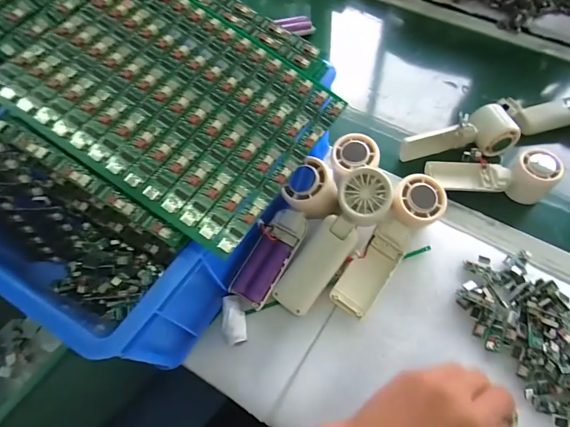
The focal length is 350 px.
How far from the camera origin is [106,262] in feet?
1.139

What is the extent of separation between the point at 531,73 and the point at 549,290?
0.583m

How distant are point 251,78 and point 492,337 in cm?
33.1

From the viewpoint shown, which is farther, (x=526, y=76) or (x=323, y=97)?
(x=526, y=76)

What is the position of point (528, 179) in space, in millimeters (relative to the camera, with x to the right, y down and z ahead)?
(311, -44, 409)

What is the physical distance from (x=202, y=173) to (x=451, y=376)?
0.751 ft

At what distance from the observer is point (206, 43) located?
296mm

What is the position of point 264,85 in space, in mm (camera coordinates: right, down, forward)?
(-15, -105, 286)

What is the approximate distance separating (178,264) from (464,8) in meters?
0.756

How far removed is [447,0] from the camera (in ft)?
2.234

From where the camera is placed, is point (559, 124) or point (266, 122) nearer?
point (266, 122)

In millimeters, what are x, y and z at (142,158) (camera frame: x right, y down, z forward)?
(-100, -39, 259)

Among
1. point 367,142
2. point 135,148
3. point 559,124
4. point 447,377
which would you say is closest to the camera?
point 447,377

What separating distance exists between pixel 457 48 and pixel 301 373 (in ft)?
2.305

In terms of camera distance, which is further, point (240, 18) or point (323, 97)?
point (240, 18)

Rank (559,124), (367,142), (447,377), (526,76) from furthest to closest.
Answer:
(526,76) → (559,124) → (367,142) → (447,377)

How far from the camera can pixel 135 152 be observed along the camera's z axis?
0.260m

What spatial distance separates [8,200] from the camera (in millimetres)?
352

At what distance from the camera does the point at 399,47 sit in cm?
75.6

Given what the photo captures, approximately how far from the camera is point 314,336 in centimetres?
34.3

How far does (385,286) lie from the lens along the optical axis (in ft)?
1.159

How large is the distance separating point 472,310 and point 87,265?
1.246 feet

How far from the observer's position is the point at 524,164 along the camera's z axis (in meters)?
0.414
